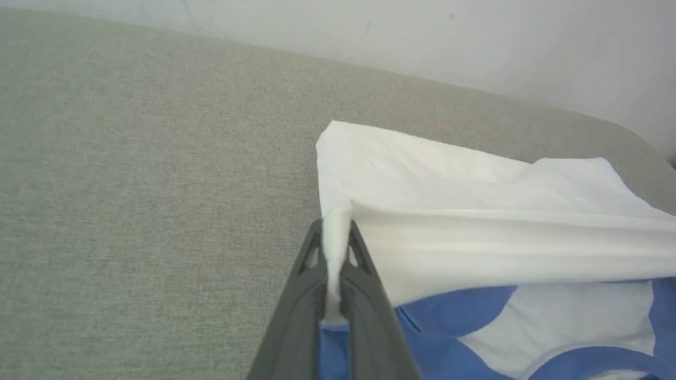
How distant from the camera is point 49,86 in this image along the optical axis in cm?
22.8

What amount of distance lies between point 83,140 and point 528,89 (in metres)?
0.71

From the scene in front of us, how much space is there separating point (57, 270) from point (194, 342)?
0.08 metres

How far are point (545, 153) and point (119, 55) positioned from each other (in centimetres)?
42.2

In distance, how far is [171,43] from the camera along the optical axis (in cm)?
30.0

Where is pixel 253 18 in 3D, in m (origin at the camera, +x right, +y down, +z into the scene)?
(-0.124, -0.253, 0.446)

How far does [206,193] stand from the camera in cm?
19.8

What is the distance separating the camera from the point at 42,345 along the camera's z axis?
13.6 centimetres

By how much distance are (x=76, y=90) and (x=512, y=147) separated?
38.3 centimetres

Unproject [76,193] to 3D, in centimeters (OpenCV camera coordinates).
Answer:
(-15.3, 0.2, 17.9)

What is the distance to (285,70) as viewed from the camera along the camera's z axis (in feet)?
1.01

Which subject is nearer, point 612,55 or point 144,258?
point 144,258

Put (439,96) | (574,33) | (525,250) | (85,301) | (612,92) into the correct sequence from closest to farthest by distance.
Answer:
(85,301) < (525,250) < (439,96) < (574,33) < (612,92)

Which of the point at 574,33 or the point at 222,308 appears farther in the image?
the point at 574,33

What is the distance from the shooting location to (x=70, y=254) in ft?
0.52

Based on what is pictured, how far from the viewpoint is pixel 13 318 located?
0.453 ft

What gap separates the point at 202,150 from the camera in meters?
0.22

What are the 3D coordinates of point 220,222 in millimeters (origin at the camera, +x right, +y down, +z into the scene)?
(-71, 20, 188)

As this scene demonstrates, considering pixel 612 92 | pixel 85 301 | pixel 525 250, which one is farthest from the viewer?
pixel 612 92

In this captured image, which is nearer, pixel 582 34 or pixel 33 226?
pixel 33 226

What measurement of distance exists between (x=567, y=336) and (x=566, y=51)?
1.864 ft

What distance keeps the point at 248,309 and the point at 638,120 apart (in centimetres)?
101.5

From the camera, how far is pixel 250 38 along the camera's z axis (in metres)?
0.47
